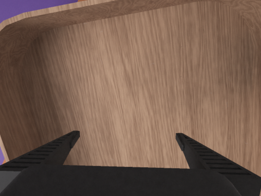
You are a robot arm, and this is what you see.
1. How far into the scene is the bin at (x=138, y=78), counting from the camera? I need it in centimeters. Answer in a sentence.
The distance between the lens and the bin at (x=138, y=78) is 22.3 centimeters.
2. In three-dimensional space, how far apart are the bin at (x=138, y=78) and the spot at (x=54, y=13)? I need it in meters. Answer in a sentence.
The bin at (x=138, y=78) and the spot at (x=54, y=13) sit about 0.114 meters from each other.
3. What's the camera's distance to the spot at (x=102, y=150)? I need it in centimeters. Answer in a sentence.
The distance from the camera to the spot at (x=102, y=150) is 24.8 centimeters.
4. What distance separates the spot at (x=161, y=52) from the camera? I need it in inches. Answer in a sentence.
The distance from the camera to the spot at (x=161, y=52) is 8.4 inches.
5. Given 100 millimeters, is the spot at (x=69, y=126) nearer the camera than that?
No.
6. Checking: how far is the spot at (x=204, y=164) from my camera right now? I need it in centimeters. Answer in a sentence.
The spot at (x=204, y=164) appears at a camera distance of 10.9 centimeters.
